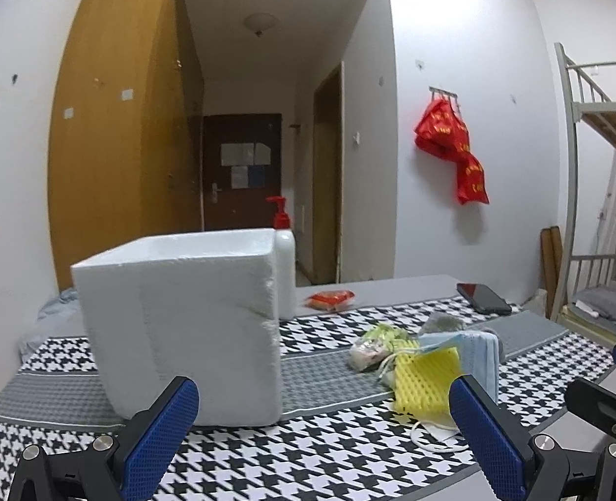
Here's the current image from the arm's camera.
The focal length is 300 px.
Operator: How far away from the viewer does the spot at pixel (337, 133) sit? Use m. Round it.
Robot: Somewhere near 2.5 m.
Operator: How far away from the viewer does the spot at pixel (530, 94) sit? Use m. Round it.
Robot: Somewhere near 1.6 m.
Operator: How far away from the viewer does the spot at pixel (340, 447) sit? Use m. Round it.
Robot: Somewhere near 0.2 m.
Operator: How far away from the viewer does the spot at pixel (83, 345) sit? Use m. Round it.
Robot: Somewhere near 0.4 m.
